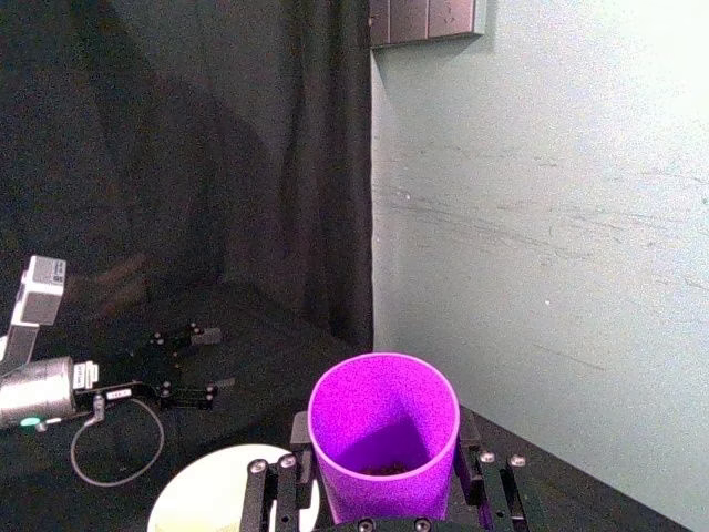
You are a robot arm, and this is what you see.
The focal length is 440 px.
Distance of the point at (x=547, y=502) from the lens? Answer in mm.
Roughly 431mm from the viewpoint.
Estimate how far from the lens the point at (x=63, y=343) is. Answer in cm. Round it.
Depth: 74cm.
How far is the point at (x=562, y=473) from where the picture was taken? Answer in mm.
Roughly 461mm from the viewpoint.
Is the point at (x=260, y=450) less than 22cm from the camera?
Nope
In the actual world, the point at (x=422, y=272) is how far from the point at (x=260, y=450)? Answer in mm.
Approximately 617mm.
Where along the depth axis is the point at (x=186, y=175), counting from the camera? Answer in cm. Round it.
Depth: 81cm.
